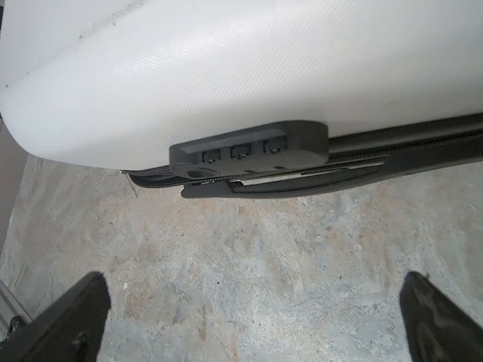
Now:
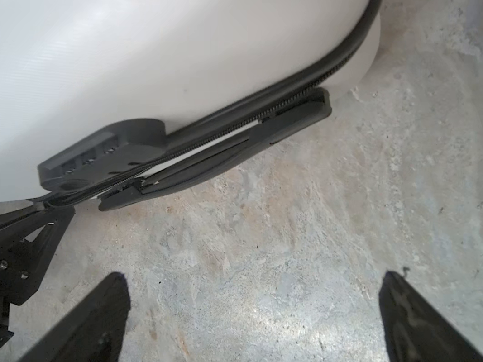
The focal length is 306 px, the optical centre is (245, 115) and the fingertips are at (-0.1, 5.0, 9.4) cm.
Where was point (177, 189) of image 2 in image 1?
[273, 195]
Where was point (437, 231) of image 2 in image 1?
out of view
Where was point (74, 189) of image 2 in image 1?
[194, 178]
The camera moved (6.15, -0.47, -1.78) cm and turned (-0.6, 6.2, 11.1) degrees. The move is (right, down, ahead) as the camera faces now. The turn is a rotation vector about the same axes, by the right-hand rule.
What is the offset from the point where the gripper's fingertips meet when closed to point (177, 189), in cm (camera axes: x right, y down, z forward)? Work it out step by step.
Same point in image 1: (273, 195)
Lens distortion: small
Corrected for the turn = (273, 195) rotated by (0.6, -6.2, -11.1) degrees = (254, 187)
Disparity in x = 254 - 177 = 77 px
Pixels from centre = 254 - 245 = 9 px
Depth = (focal length · move right - pixels from centre · move ahead) / disparity = (306 · 6.15 - 9 · (-1.78)) / 77 = (1881.9 - (-16.02)) / 77 = 1897.92 / 77 = 24.6 cm
Right of the camera ≈ -5.5 cm
Down from the camera ≈ 5.5 cm
Offset = (right, down, depth) - fingertips = (-5.5, 5.5, 24.6) - (-0.1, 5.0, 9.4) = (-5.4, 0.5, 15.2) cm
Would the fingertips close on that exact spot? no
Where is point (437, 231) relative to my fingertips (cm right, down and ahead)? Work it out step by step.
Same point in image 1: out of view, so can't triangulate
Estimated depth ≈ 20.8 cm
Right of the camera ≈ 13.2 cm
Down from the camera ≈ 7.4 cm
Offset = (right, down, depth) - fingertips = (13.2, 7.4, 20.8) - (-0.1, 5.0, 9.4) = (13.3, 2.4, 11.4) cm
Would the fingertips close on that exact spot? no
